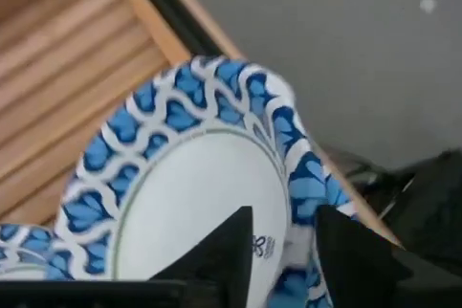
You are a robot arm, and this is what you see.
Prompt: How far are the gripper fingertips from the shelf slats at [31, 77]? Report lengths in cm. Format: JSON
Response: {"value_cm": 28.2}

